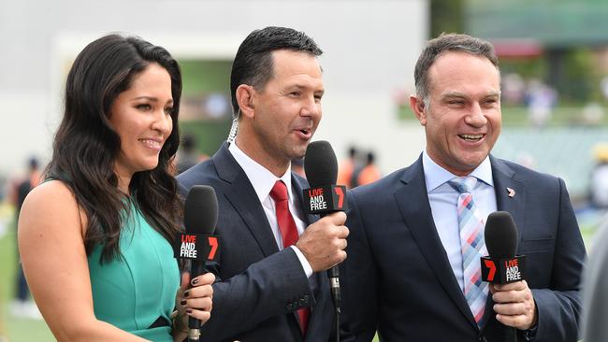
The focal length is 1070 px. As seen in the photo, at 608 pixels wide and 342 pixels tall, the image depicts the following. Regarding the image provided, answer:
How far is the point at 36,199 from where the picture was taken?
3463mm

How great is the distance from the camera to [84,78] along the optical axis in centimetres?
369

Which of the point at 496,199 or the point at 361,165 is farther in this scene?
the point at 361,165

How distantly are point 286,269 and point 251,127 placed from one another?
0.68 m

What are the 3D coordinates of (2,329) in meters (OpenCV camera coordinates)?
(-2.78, 1.46, 9.82)

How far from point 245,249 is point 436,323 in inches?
33.0

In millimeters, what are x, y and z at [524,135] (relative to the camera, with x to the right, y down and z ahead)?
(6052, -964, 29266)

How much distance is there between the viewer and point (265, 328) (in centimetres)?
406

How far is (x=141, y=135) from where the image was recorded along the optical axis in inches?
149

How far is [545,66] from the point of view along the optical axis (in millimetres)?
52312

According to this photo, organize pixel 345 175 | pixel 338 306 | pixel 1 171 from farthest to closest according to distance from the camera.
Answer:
pixel 1 171, pixel 345 175, pixel 338 306

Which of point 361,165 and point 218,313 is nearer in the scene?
point 218,313

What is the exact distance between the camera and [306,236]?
396 centimetres

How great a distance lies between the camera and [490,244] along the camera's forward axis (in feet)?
12.6

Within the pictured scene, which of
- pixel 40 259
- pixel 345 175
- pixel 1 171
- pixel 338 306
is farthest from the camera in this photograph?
pixel 1 171

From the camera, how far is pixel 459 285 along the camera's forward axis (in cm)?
428

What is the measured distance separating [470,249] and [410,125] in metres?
28.0

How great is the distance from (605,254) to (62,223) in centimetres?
183

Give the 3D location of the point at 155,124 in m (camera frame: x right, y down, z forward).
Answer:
(-0.53, -0.16, 3.79)

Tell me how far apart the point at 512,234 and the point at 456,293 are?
50 cm

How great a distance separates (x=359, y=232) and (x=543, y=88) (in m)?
35.1

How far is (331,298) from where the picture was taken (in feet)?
13.6

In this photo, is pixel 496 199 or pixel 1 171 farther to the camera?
pixel 1 171
